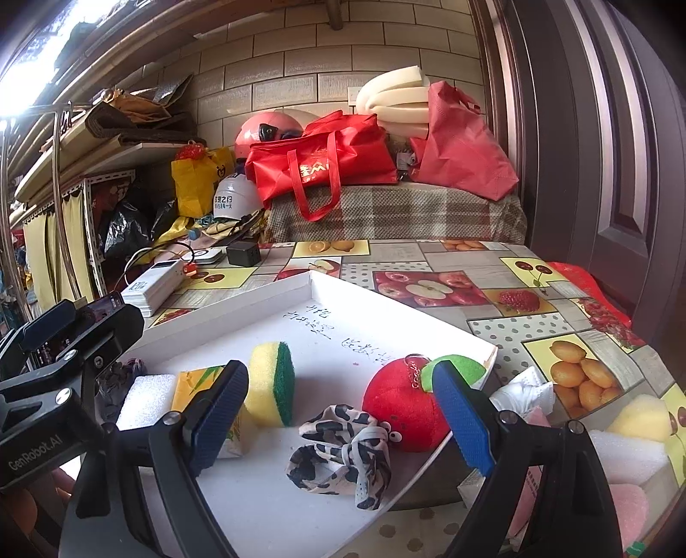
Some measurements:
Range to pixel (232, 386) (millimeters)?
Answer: 94 mm from the camera.
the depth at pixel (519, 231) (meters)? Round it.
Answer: It's 0.60 m away.
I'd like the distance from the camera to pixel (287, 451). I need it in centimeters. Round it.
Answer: Depth: 15 cm.
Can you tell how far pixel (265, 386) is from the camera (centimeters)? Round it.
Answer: Around 16 cm.
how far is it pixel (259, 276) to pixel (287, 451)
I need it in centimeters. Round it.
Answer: 33 cm or so.
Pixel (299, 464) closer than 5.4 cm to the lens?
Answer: No
